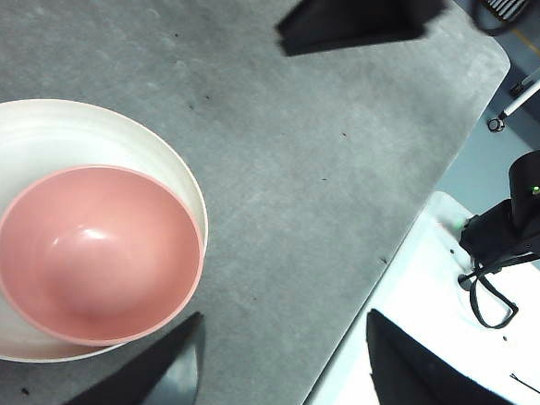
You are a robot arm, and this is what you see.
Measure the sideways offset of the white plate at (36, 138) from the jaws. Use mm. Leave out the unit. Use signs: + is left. 171
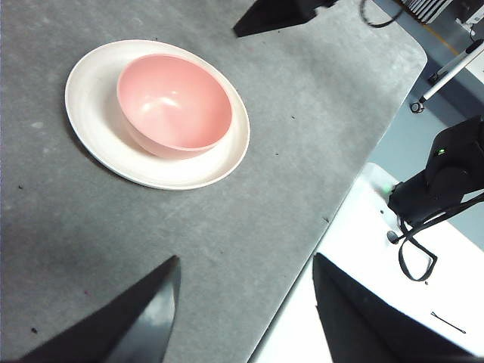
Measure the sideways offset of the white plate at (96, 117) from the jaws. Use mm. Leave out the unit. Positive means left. 159
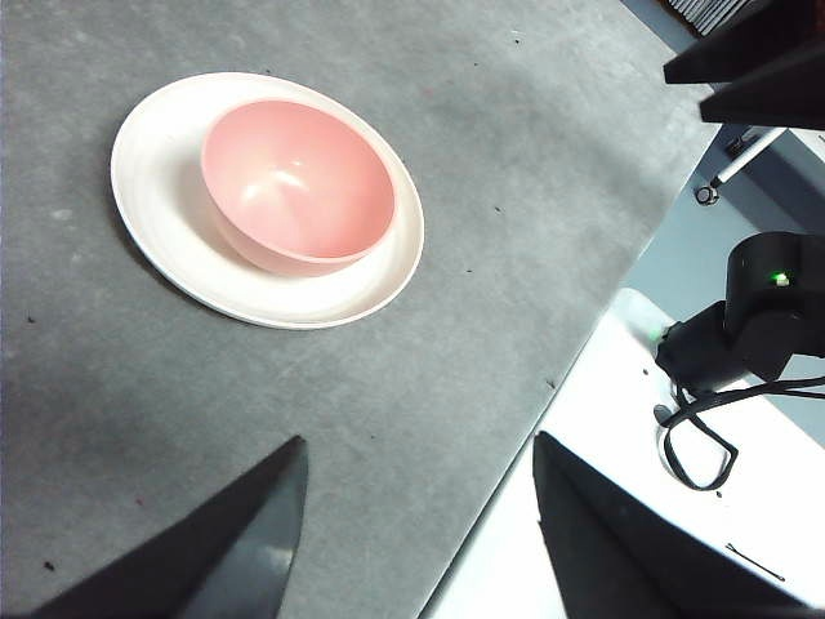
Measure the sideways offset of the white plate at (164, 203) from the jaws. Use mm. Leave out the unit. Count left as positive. 160
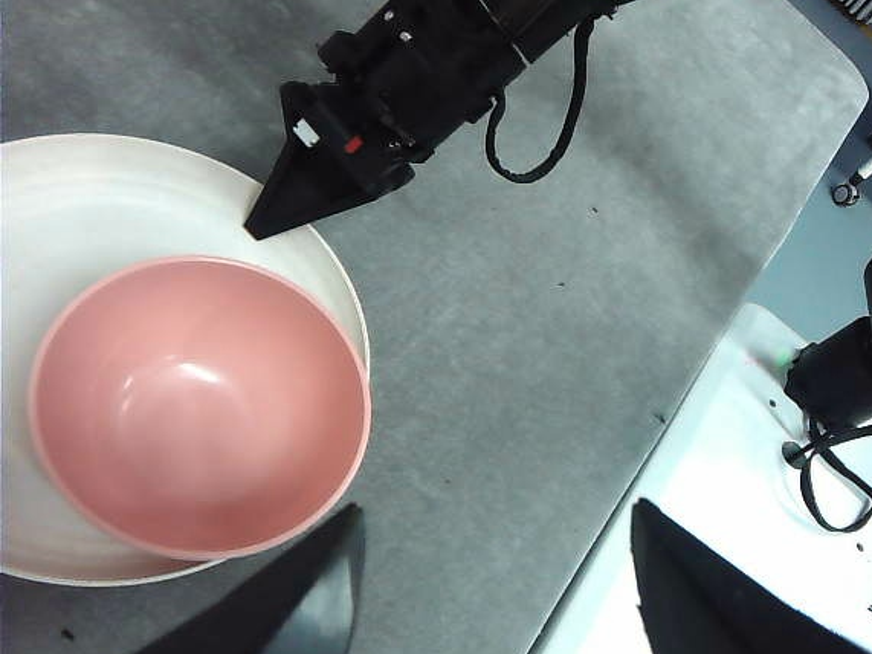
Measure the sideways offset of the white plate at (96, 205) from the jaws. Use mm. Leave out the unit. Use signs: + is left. 183
